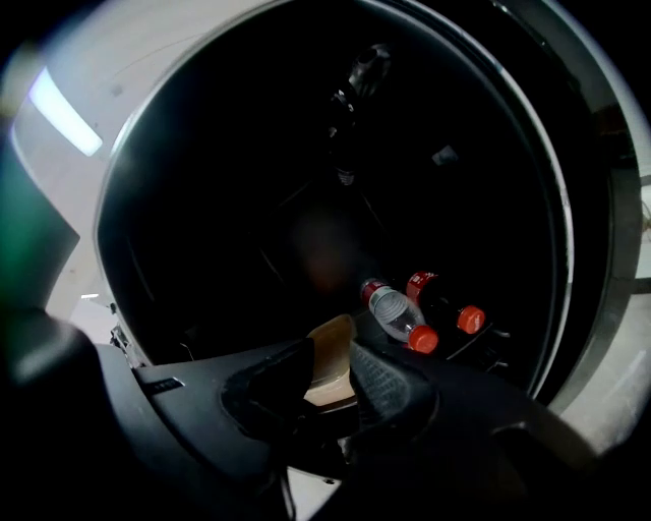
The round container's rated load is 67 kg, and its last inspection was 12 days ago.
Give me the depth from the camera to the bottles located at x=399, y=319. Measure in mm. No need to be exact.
206
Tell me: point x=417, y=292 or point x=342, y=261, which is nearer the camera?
point x=417, y=292
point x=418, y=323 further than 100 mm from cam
Yes.
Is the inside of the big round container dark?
Yes, it's very dark.
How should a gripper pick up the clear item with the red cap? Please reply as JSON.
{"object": "clear plastic bottle", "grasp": "around the middle of the body", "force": "gentle, since thin plastic can crush", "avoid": "pulling on the cap"}
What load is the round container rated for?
67 kg
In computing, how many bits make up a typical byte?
Eight bits
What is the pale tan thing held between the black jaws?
It's a smooth, pale tan object with a slightly see-through look, but I can't tell exactly what it is.
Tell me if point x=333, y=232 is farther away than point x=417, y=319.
Yes.
